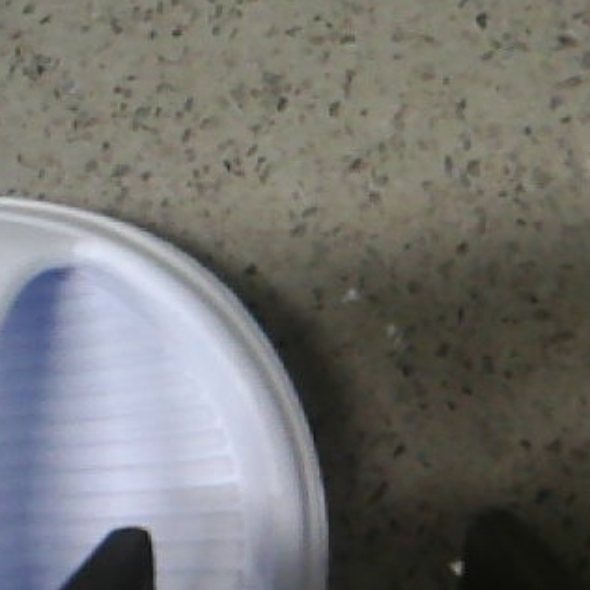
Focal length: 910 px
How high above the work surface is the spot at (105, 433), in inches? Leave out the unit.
0.7
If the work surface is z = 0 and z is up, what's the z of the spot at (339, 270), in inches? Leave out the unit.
0.0
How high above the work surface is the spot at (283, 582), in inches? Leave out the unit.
1.1
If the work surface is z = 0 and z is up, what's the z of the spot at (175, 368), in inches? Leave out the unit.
0.8
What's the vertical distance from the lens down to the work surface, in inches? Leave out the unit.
6.4
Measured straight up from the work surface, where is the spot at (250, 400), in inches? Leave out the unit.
1.1
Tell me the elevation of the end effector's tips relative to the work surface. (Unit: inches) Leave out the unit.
1.7
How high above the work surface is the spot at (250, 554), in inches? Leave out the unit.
1.0
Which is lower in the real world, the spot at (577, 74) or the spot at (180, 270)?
spot at (577, 74)
